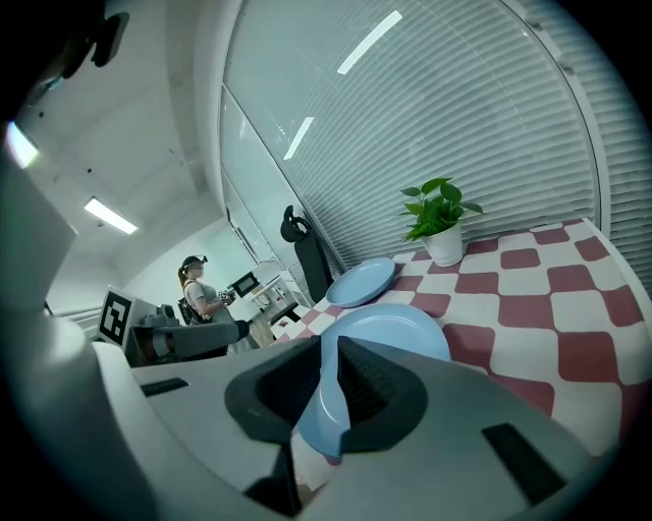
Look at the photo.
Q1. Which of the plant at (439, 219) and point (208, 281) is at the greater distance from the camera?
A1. The more distant is point (208, 281).

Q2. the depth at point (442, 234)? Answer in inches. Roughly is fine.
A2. 12 inches.

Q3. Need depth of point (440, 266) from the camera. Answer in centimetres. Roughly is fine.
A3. I'd estimate 35 centimetres.

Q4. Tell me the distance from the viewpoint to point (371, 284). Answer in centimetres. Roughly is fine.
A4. The camera is 48 centimetres from point (371, 284).

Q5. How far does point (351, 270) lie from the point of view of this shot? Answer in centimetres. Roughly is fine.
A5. Point (351, 270) sits about 62 centimetres away.

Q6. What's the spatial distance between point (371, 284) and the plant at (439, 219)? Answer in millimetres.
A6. Around 276 millimetres, point to point.

